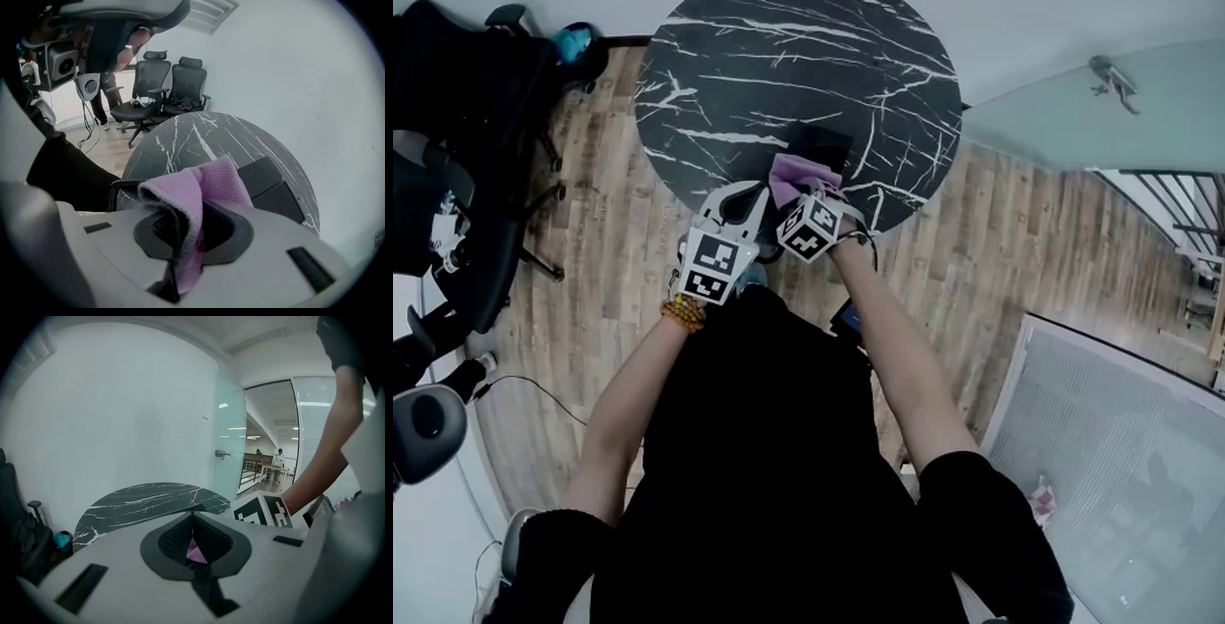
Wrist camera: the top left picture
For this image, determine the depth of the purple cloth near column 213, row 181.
0.108 m
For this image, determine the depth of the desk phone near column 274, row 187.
0.098 m
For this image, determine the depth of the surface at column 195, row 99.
1.206 m
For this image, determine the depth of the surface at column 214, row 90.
1.041 m
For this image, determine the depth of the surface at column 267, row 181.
0.105 m
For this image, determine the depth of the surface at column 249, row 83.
0.596 m
